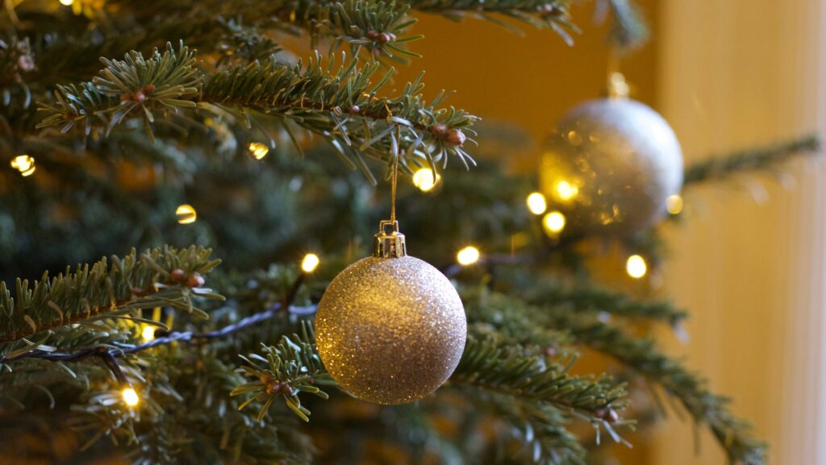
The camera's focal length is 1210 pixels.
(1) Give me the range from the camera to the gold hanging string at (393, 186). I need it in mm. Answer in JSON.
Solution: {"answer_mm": 487}
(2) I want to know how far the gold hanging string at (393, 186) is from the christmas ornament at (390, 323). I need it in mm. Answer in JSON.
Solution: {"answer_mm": 58}
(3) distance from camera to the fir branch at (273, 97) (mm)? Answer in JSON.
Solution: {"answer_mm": 463}
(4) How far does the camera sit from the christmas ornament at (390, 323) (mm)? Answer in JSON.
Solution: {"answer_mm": 466}
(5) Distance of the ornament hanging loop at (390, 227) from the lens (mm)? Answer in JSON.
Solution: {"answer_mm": 506}
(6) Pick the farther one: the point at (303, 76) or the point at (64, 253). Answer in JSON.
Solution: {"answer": "point at (64, 253)"}
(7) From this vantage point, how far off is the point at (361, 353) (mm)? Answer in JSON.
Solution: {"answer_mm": 465}
